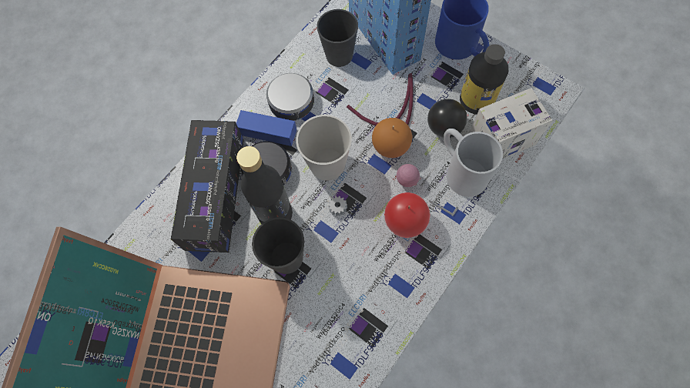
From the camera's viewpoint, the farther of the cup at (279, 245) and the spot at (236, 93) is the spot at (236, 93).
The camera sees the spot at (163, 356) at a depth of 818 mm.
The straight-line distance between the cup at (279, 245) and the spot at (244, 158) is 234 mm.
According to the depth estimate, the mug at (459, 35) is 943 mm from the camera.
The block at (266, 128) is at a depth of 932 mm.
